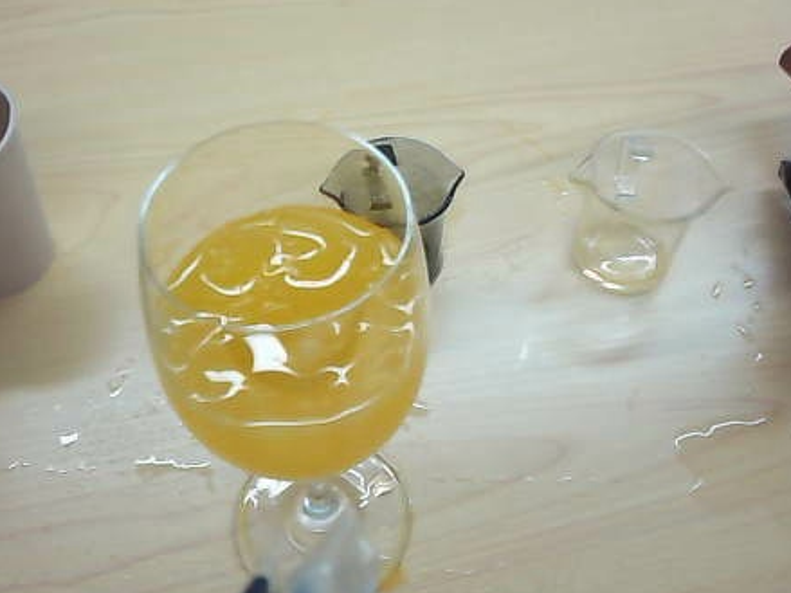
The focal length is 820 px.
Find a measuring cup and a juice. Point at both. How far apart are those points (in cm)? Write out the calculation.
Measuring cup: pixel (647, 181), depth ~ 46.2 cm
Juice: pixel (290, 379), depth ~ 20.2 cm
Offset across the image ~ 19.8 cm
Depth offset = 46.2 - 20.2 = 26.0 cm
Straight-line distance = sqrt(offset across the image**2 + depth offset**2) = sqrt(19.8**2 + 26.0**2) = 32.7 cm
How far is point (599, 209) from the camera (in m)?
0.449
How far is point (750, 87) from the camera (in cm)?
50.4
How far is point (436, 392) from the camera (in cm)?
38.7
